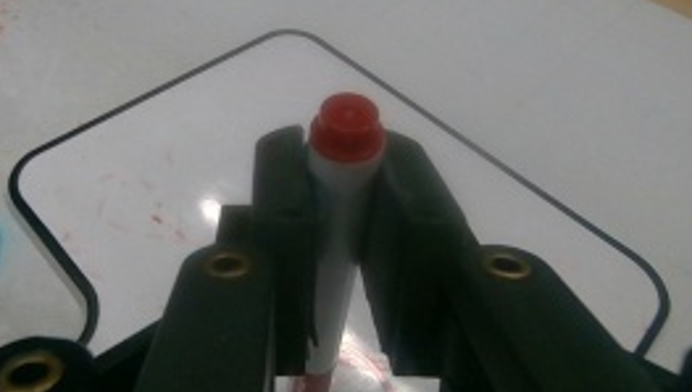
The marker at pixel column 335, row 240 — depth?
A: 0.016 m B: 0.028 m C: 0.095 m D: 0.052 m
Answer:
C
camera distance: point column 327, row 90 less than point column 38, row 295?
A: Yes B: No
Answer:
B
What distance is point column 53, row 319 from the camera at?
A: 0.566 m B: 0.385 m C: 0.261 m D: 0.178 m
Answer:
D
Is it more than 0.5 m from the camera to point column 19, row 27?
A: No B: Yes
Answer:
A
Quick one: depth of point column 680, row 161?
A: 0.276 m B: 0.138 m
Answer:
A
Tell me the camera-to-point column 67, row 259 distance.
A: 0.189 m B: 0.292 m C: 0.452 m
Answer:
A
